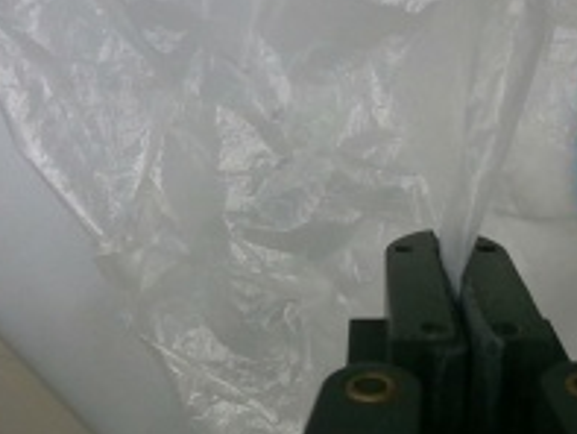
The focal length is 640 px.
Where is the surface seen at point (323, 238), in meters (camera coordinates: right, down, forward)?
(0.010, 0.006, 0.173)

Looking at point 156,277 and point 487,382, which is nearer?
point 487,382

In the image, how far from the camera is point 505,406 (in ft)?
0.24

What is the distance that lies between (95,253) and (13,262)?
2.8 centimetres

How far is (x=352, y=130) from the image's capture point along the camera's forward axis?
180mm

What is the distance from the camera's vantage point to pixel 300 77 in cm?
19.1

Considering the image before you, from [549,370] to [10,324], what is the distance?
0.17 m

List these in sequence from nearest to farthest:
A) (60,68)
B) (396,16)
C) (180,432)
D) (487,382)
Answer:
(487,382) < (180,432) < (396,16) < (60,68)

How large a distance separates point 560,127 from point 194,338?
0.11 metres

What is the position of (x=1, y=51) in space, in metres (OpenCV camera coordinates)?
(-0.089, -0.052, 0.218)

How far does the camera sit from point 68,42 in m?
0.21

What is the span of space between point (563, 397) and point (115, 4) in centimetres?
18.9

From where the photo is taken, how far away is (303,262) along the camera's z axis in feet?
0.57

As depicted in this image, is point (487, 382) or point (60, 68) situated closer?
point (487, 382)

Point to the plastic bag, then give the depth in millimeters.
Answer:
(253,121), 191 millimeters

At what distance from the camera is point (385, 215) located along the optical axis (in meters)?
0.17

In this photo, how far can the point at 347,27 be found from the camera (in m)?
0.19

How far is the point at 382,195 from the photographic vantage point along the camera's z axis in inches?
6.75
